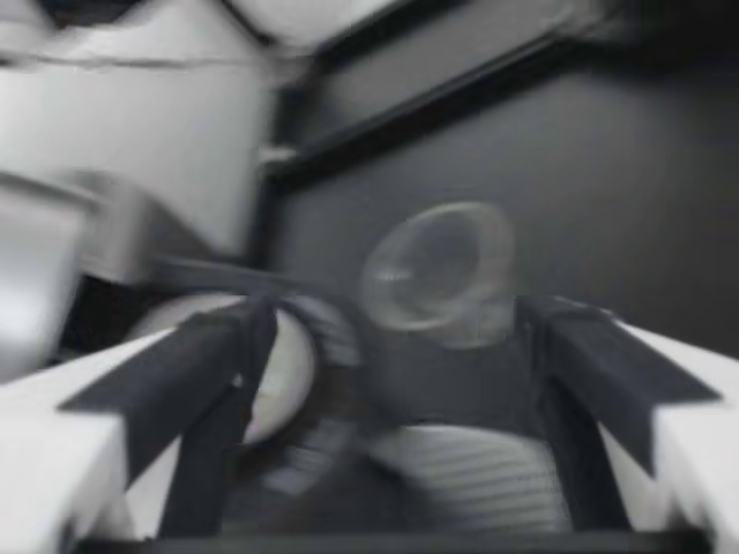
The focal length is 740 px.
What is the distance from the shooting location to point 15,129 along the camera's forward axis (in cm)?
59.5

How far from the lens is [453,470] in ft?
1.428

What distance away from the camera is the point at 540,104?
532mm

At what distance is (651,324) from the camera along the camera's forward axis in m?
0.413

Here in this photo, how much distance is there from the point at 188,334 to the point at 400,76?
0.572 meters

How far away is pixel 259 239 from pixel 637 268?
0.343 meters

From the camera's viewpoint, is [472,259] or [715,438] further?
[472,259]

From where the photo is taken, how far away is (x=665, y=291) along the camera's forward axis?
41.7cm

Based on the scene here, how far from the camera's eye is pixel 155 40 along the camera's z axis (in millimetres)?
737

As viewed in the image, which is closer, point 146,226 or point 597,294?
point 146,226

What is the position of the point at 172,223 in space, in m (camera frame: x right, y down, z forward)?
(-0.100, -0.023, 0.337)

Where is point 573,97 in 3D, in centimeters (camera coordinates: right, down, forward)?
(12.7, -12.4, 51.8)

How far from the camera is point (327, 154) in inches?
25.55

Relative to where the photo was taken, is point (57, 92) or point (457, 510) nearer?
point (457, 510)

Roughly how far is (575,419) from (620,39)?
0.451 meters

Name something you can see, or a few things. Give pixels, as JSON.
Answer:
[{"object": "clear plastic cup", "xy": [439, 270]}]

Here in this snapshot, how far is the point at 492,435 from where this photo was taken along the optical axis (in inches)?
17.03

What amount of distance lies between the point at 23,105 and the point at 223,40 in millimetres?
261
